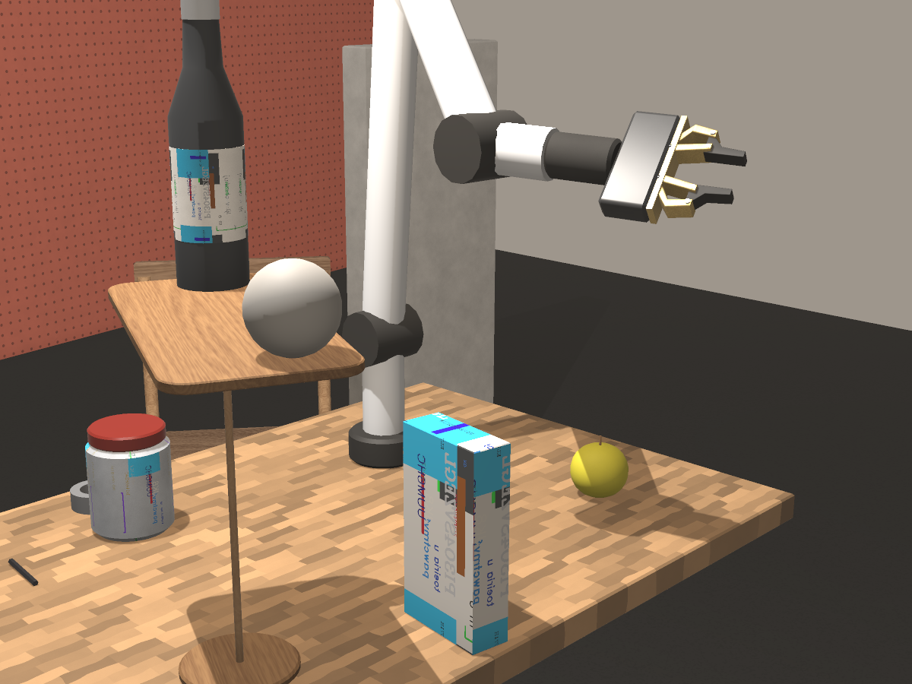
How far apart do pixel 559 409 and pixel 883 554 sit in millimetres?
1377

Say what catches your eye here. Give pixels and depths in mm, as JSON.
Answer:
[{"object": "box", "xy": [457, 530], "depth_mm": 1065}]

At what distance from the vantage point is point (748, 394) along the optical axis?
183.26 inches

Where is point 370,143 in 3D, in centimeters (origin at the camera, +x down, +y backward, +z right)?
(-21.3, -139.5, -9.1)

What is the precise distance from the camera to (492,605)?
1.08 meters

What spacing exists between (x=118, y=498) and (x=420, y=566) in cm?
33.9

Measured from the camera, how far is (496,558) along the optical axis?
3.511 feet

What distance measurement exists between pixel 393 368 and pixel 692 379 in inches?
137.44

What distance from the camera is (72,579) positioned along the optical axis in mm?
1210

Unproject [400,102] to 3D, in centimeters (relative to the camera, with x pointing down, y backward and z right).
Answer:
(-25.1, -136.8, -5.9)

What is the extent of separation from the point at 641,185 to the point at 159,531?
587 mm

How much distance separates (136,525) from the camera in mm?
1281

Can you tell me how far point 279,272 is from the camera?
851mm

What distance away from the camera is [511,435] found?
158.7 centimetres

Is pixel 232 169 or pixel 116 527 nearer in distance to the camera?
pixel 232 169

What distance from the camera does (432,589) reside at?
3.638 feet

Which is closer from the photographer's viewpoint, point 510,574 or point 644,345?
point 510,574

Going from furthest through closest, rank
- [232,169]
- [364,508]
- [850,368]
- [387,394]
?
[850,368], [387,394], [364,508], [232,169]
